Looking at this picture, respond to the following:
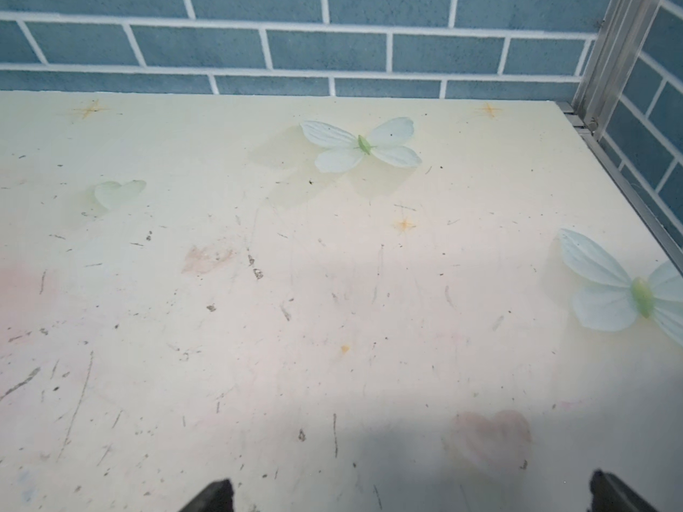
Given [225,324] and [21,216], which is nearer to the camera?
[225,324]

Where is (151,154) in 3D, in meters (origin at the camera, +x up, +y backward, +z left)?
(0.076, -0.338, 0.152)

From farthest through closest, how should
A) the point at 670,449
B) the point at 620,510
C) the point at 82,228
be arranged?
the point at 82,228
the point at 670,449
the point at 620,510

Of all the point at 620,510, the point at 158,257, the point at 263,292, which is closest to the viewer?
the point at 620,510

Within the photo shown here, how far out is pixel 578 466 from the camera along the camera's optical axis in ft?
0.47

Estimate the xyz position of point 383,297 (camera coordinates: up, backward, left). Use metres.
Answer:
(-0.024, -0.217, -0.027)

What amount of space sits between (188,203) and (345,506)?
223mm

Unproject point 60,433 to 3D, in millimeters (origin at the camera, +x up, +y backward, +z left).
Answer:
(-74, -180, 122)

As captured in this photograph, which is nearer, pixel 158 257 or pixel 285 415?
pixel 285 415

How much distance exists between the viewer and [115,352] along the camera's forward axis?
0.679ft

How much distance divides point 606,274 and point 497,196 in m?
0.10

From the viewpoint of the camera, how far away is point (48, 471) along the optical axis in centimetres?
16.9

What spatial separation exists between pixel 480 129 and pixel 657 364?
25.2cm

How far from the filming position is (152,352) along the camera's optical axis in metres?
0.20

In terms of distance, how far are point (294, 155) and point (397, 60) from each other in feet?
0.54

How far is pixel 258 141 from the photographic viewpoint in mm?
347

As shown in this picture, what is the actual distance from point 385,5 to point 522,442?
14.70 inches

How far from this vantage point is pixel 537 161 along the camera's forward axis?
31.2 cm

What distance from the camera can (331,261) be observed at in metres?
0.24

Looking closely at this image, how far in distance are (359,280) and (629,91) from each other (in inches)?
14.92

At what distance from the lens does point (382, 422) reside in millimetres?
167

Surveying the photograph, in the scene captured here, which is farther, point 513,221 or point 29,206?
point 29,206

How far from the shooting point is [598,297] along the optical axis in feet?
0.67
